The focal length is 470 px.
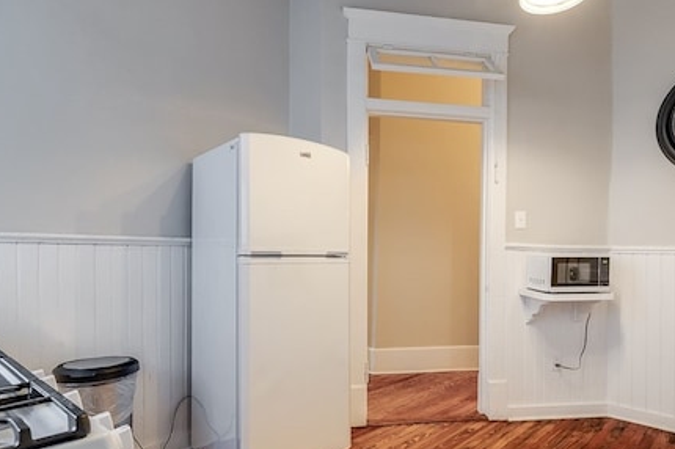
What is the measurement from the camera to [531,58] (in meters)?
2.89

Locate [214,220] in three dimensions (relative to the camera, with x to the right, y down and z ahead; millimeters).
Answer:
(-562, -12, 2244)

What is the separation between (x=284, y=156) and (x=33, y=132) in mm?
1037

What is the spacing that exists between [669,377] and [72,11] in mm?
3621

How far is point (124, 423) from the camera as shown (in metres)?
2.03

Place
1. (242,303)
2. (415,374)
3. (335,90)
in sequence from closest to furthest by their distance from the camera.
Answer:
(242,303), (335,90), (415,374)

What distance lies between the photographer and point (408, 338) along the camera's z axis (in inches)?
155

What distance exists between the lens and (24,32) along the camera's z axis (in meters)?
2.10

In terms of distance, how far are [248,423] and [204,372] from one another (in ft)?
1.34

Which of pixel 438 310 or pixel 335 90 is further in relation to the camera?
pixel 438 310

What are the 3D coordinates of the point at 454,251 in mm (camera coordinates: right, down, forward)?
(1042, 247, 4031)

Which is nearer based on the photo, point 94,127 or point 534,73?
point 94,127

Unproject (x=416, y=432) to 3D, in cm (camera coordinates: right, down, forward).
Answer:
(46, 121, 261)

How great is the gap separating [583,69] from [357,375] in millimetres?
2379

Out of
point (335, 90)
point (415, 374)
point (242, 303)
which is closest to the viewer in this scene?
point (242, 303)

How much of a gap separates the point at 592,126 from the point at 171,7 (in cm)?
252

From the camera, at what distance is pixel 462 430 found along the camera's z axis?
2.61 meters

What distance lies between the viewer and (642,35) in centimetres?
281

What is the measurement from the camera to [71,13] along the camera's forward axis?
2220 millimetres

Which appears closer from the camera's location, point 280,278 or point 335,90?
point 280,278

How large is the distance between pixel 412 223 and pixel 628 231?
66.5 inches

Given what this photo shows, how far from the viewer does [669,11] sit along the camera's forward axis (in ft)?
8.88

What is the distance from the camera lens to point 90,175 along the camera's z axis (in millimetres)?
2241
